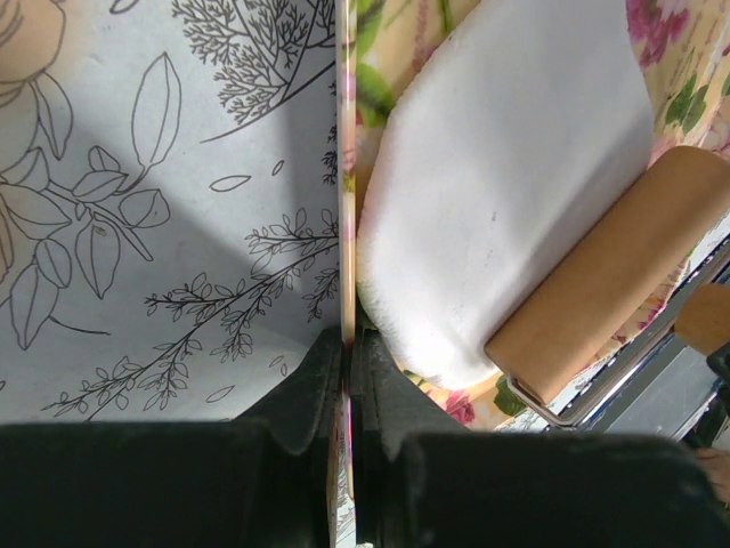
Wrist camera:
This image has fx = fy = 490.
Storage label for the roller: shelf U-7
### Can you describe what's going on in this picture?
A close-up view looks past dark gripper jaws at a soft white, flattened piece that looks like dough, lying on a yellowish floral covering. A brown cylindrical roller with a metal frame is beside it on the right. Plant drawings in dark lines fill the left side.

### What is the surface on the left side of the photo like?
It is a pale grey surface printed with dark line drawings of leaves and branches.

### What's the camera's distance to the point at [524, 51], in mm?
122 millimeters.

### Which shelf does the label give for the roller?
The label gives shelf U-7.

### Give me the range from the camera to the yellow floral cloth mat @ [373, 69]. [mm]
106 millimeters.

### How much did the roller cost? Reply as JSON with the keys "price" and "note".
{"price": null, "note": "The photo can't show what the roller cost."}

